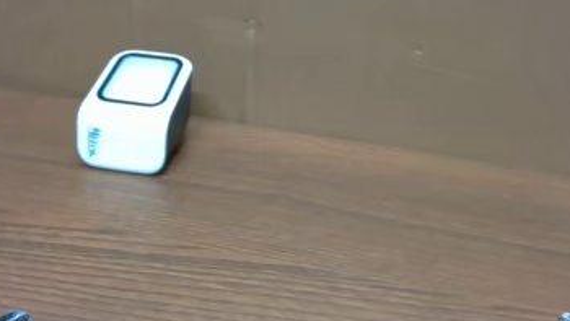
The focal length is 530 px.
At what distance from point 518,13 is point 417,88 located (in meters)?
0.129

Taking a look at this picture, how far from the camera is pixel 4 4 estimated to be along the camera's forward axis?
669 mm

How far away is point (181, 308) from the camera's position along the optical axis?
36.2 centimetres

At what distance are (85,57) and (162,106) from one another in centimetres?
22.5

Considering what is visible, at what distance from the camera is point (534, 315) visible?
15.07 inches

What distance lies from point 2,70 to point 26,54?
50 millimetres

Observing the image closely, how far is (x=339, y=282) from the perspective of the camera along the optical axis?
39.9cm

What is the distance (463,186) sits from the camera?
21.81 inches

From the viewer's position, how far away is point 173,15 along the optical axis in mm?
625

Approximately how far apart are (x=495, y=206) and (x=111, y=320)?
0.370 m

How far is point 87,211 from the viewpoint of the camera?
18.07 inches

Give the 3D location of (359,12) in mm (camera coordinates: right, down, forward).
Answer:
(82, -163, 576)

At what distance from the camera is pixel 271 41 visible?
0.611 m

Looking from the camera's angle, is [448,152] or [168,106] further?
[448,152]

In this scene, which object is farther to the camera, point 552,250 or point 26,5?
point 26,5

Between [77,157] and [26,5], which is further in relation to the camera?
[26,5]

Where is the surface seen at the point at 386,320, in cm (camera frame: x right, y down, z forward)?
(7.1, 11.0, 36.7)

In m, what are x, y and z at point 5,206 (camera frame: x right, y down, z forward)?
(-0.240, 0.039, 0.454)

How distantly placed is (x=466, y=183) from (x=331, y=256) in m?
0.209

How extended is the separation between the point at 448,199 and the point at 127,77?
348mm

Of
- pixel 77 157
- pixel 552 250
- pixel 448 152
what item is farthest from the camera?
pixel 448 152

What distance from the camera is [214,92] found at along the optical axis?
65.3 centimetres

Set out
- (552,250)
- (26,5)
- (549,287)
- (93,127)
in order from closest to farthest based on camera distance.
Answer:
1. (549,287)
2. (552,250)
3. (93,127)
4. (26,5)
